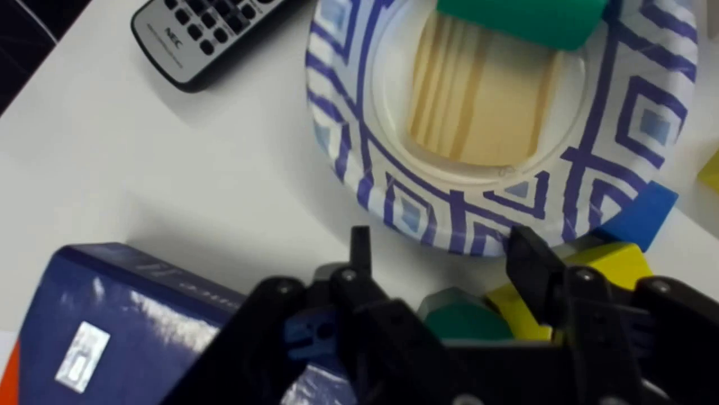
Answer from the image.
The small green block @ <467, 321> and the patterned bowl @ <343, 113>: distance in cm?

10.0

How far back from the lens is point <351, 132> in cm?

17.7

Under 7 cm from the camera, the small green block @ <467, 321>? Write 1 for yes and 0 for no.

0

